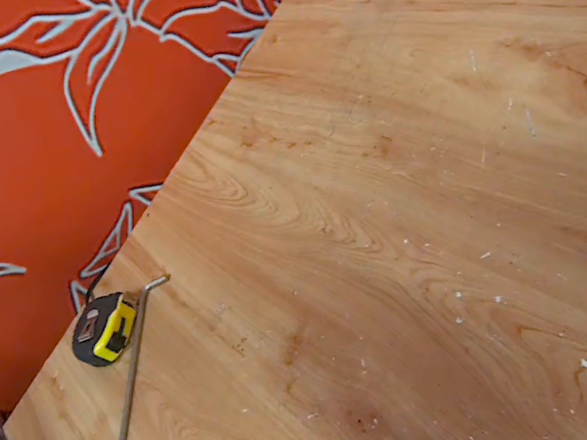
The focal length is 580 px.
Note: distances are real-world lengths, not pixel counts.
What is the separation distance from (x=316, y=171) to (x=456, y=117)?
0.135m

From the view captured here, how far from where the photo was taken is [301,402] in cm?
43.9

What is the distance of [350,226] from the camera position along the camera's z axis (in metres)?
0.497

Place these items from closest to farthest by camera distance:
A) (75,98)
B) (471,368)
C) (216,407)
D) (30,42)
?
(471,368) < (216,407) < (30,42) < (75,98)

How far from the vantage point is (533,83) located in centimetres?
46.0

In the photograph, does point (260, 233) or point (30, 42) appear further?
point (30, 42)

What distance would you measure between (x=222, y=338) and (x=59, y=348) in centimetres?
26.7

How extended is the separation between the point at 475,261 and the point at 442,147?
106 mm

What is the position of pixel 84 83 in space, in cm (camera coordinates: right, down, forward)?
(-25.1, -15.1, 67.4)

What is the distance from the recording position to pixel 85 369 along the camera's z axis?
621 millimetres

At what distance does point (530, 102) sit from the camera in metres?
0.452

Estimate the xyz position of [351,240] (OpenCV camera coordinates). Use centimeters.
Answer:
(4.6, 1.7, 49.0)

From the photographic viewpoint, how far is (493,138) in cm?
45.6

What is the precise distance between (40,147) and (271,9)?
36.0 cm

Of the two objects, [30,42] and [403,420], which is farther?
[30,42]

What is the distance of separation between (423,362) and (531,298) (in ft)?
0.257

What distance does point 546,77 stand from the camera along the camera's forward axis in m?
0.455

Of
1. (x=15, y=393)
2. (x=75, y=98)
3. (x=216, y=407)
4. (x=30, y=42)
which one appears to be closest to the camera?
(x=216, y=407)

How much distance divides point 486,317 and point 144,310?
1.194 ft

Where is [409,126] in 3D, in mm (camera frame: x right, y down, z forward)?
(98, -76, 514)

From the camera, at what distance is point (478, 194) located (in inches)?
17.31

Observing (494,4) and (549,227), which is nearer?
(549,227)

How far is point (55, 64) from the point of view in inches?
25.46
